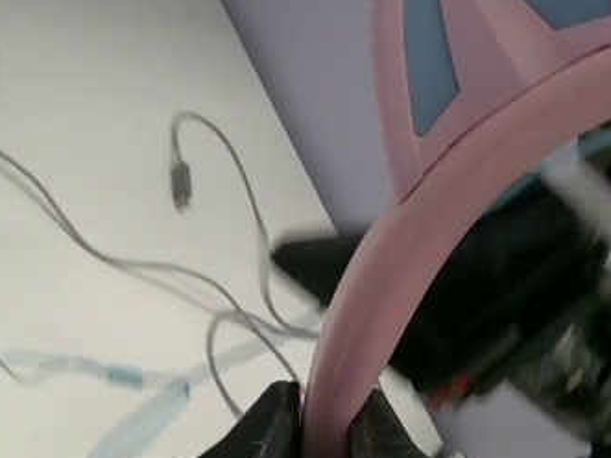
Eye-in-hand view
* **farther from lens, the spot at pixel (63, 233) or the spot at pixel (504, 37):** the spot at pixel (63, 233)
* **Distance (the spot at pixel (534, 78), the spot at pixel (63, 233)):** 0.53 m
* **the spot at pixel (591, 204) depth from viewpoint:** 0.28 m
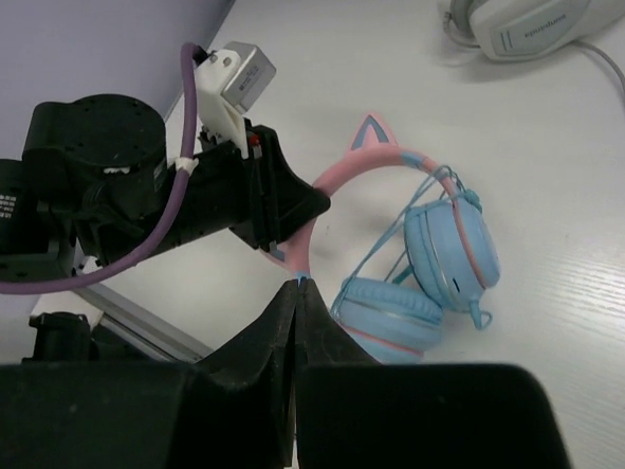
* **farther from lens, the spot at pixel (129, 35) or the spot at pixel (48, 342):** the spot at pixel (129, 35)
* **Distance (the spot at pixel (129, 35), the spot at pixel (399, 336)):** 0.74 m
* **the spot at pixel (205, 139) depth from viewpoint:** 0.34 m
